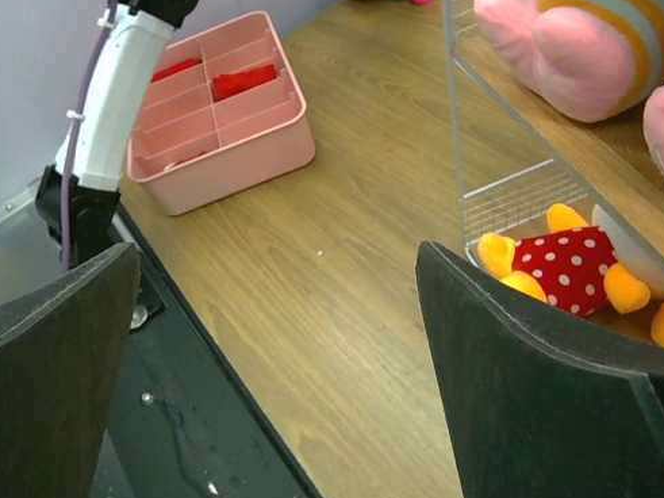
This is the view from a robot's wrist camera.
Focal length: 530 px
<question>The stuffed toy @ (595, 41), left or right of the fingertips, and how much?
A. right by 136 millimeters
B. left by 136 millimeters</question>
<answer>A</answer>
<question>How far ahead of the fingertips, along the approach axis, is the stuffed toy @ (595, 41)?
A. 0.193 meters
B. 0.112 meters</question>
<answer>B</answer>
